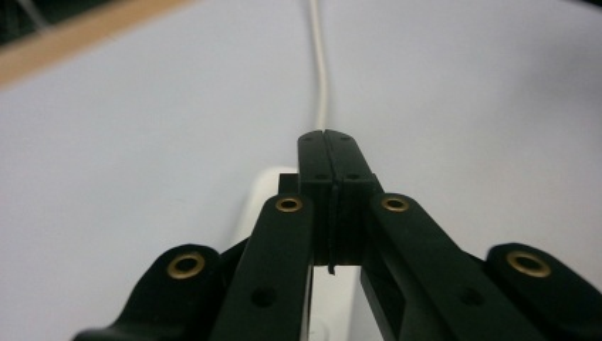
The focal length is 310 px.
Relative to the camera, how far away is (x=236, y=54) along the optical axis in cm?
31.2

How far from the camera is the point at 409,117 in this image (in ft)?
0.854

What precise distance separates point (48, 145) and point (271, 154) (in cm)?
18.4

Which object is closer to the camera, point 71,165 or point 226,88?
point 71,165

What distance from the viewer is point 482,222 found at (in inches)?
8.09

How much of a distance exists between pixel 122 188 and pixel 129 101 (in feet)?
0.311

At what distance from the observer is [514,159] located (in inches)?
9.20

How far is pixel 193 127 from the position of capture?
10.15 inches

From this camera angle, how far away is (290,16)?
13.76 inches

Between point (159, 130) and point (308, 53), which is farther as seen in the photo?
point (308, 53)

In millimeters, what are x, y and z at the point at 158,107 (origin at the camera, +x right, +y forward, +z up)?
(-125, 272, 56)

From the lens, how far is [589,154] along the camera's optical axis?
0.772 ft

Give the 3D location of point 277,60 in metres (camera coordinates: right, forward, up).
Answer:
(-0.022, 0.306, 0.109)

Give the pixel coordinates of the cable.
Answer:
(321, 85)

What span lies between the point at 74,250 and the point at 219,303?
7.52 inches

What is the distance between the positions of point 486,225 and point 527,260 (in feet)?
0.540

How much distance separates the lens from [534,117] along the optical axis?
25.8 centimetres

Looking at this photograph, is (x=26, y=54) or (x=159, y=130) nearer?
(x=159, y=130)
